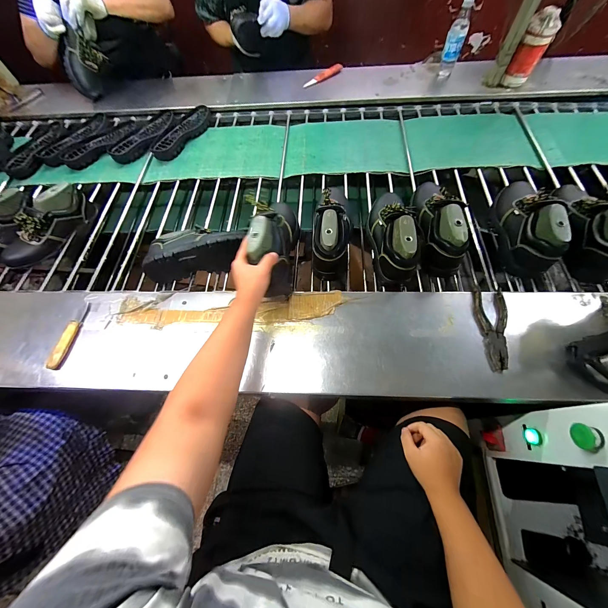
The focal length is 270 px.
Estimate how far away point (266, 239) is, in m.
0.568
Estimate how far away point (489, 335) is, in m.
0.565
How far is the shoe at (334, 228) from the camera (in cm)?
70.8
